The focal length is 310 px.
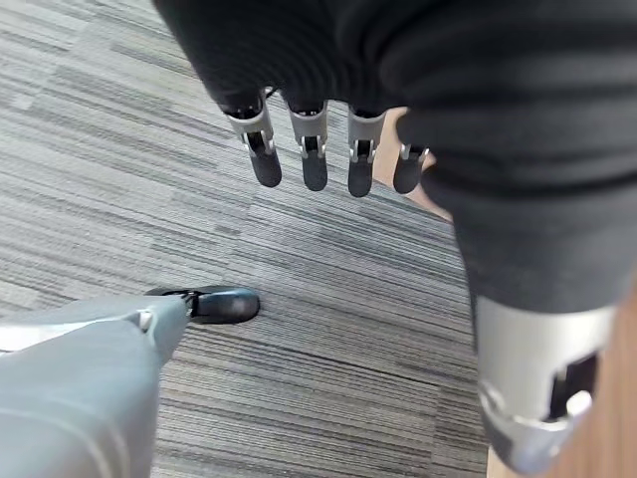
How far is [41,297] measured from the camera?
0.50 meters

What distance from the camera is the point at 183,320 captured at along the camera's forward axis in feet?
1.13

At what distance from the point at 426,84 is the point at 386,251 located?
22.21 inches

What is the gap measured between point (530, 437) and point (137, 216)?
62.1 centimetres

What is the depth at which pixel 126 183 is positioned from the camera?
0.56 meters

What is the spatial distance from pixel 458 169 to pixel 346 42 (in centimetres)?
3.5

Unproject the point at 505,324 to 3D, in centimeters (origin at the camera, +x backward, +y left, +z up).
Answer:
(-6.7, -3.8, -1.4)

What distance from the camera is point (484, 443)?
0.55 m

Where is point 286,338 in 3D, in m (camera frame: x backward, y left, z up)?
(-0.537, 0.069, -0.138)

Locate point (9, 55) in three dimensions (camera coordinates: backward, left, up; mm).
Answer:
(-589, 615, 394)

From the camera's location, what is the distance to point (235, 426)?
1.613 ft

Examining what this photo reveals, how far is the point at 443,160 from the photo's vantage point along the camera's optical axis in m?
0.06

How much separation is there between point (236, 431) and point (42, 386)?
1.303 ft

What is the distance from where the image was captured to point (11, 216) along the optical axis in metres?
0.52

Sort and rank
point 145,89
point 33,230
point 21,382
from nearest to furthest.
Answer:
point 21,382 < point 33,230 < point 145,89

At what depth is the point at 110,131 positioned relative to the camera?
0.58 meters

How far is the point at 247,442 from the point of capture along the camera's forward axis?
1.602ft

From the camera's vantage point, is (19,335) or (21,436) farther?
(19,335)

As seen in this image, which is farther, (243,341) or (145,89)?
(145,89)

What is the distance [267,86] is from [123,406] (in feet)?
0.58

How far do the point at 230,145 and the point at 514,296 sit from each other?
25.18 inches

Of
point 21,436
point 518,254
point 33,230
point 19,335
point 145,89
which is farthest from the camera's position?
point 145,89

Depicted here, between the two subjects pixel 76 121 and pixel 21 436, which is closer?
pixel 21 436
